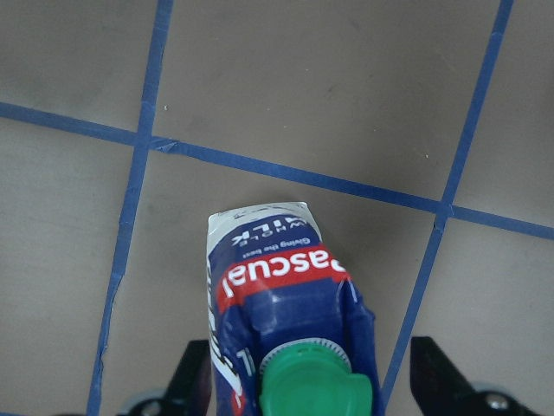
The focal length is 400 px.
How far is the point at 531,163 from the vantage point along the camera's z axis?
0.322 meters

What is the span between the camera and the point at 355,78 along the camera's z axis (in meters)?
0.294

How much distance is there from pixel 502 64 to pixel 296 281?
26.5cm

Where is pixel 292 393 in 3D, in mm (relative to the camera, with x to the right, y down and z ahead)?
(4, 57, 125)

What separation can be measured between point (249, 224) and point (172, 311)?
0.155 m

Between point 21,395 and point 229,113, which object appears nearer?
point 229,113

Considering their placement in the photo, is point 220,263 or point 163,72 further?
point 163,72

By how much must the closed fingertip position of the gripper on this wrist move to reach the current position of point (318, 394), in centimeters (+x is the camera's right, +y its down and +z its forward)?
(0.1, 0.0, -3.5)

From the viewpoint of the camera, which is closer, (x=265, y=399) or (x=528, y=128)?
(x=265, y=399)

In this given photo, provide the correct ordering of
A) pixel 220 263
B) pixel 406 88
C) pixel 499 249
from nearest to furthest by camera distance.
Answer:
1. pixel 220 263
2. pixel 406 88
3. pixel 499 249

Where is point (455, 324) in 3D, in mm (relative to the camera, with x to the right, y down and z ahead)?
(152, 100, 345)

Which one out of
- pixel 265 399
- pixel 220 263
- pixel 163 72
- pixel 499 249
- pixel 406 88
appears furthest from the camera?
pixel 499 249

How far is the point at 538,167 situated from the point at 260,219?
0.834 feet

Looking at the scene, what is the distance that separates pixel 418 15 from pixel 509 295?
241mm

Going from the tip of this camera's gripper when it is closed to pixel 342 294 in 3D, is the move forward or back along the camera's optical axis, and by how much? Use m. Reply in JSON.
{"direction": "back", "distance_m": 0.020}

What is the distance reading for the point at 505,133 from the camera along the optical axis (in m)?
0.314

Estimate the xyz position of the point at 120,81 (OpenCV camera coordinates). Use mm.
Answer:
(-109, -87, 277)

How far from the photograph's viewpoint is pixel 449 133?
0.309 m

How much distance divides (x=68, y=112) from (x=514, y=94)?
0.329 meters

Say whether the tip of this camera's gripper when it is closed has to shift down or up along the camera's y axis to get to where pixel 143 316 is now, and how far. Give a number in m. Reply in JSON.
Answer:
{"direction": "down", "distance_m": 0.027}

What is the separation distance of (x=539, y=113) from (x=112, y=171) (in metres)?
0.328

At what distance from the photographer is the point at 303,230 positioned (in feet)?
0.548

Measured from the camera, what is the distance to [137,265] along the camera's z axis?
30.5 centimetres

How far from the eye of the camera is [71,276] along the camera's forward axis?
11.85 inches

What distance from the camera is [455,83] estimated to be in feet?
0.991

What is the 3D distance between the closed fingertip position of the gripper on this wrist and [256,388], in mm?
36

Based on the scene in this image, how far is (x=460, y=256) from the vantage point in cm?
33.2
